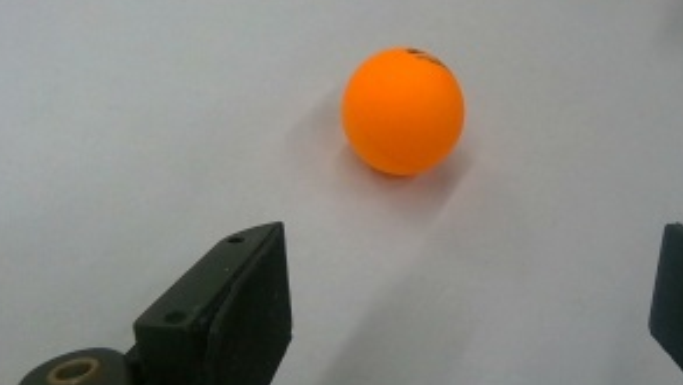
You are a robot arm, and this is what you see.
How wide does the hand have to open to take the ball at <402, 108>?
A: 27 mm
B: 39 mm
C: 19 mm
B
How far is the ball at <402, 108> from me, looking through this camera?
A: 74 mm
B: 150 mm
B
